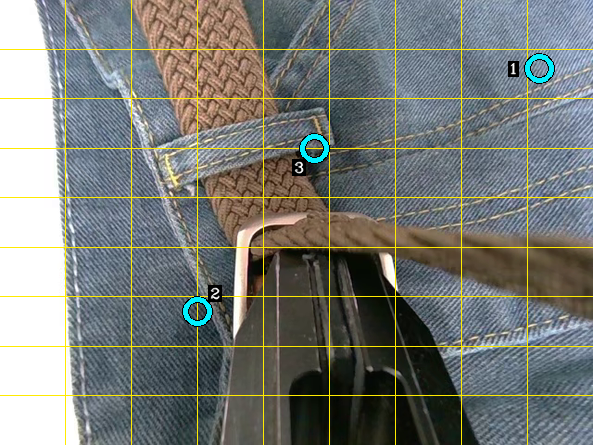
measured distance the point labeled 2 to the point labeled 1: 13.5 centimeters
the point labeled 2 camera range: 9.6 centimeters
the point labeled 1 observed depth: 12.4 centimeters
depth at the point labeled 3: 10.8 centimeters
